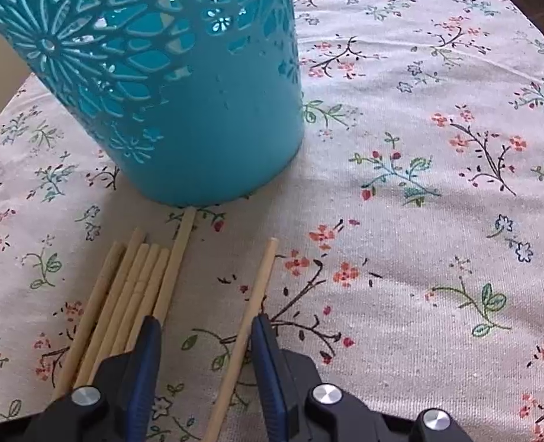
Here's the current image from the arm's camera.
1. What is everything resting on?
A floral-patterned cloth
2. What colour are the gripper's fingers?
The gripper's fingers are black.
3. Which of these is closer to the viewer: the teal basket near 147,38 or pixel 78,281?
the teal basket near 147,38
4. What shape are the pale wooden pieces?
Long, thin sticks
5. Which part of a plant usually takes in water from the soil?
The roots
